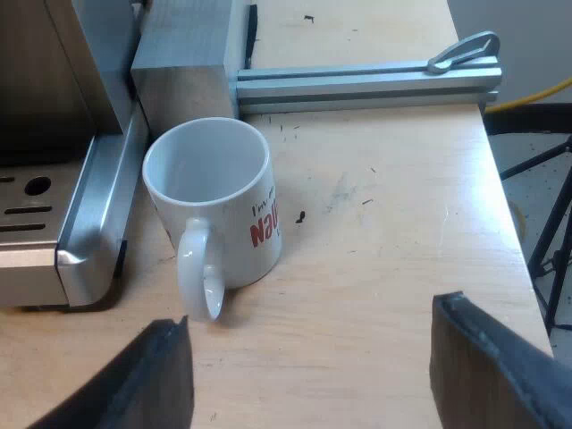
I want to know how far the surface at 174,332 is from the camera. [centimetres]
11.3
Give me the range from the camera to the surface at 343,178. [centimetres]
46.1
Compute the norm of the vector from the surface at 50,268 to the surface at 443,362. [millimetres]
308
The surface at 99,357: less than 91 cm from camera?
Yes
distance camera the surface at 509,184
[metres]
1.546
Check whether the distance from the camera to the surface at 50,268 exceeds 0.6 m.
No
